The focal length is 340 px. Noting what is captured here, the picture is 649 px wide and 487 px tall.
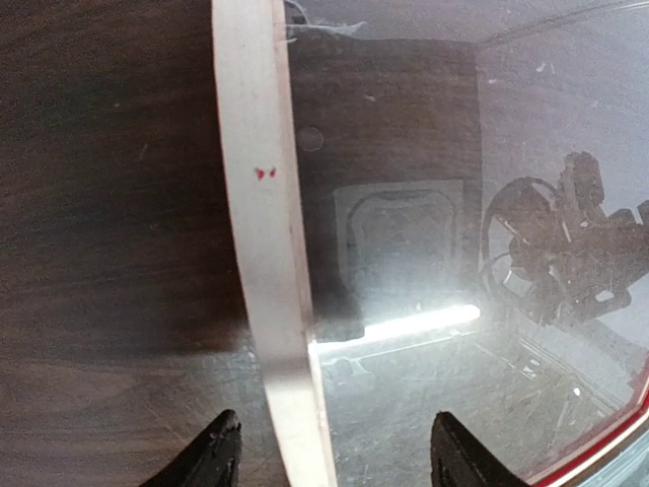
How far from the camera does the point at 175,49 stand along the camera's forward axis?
0.084 m

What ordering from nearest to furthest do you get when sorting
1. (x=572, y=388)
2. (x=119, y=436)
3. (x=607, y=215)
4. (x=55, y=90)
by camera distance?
1. (x=55, y=90)
2. (x=119, y=436)
3. (x=607, y=215)
4. (x=572, y=388)

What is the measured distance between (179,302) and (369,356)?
0.072 meters

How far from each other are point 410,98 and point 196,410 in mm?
139

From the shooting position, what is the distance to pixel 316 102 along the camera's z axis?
9.7cm

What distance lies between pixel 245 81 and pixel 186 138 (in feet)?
0.081

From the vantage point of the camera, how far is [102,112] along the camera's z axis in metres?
0.083

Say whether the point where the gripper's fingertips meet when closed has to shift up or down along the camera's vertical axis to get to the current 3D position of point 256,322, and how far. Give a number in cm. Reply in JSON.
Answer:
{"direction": "up", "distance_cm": 3.1}

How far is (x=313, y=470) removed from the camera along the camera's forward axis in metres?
0.136

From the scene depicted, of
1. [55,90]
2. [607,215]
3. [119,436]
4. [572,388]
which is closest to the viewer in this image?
[55,90]

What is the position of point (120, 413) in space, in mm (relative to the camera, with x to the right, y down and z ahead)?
(-88, 66, 112)

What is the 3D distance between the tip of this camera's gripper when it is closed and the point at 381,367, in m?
0.042

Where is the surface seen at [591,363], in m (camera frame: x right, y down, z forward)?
(0.172, 0.073, 0.174)

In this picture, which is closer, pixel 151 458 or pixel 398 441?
pixel 151 458

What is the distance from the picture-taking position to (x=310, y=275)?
0.368ft

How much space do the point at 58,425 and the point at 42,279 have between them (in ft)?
0.243

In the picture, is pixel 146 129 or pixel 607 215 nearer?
pixel 146 129

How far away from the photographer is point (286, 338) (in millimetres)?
111

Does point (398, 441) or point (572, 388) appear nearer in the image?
point (398, 441)

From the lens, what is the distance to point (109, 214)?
9.3cm

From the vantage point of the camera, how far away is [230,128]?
0.091m

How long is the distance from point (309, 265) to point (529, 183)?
95 mm

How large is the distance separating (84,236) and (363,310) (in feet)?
0.330

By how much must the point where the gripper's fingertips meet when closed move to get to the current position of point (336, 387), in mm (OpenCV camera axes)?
(0, -1, 35)

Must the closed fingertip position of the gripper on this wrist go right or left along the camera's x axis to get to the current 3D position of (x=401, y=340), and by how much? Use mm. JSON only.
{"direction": "right", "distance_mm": 25}

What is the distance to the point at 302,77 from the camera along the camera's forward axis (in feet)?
0.309

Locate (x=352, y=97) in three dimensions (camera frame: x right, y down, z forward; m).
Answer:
(0.006, -0.049, 0.099)
